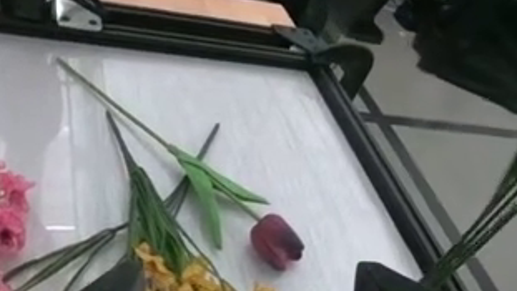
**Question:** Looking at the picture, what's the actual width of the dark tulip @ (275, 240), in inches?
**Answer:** 1.7in.

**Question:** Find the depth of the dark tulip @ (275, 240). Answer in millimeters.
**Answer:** 443mm.

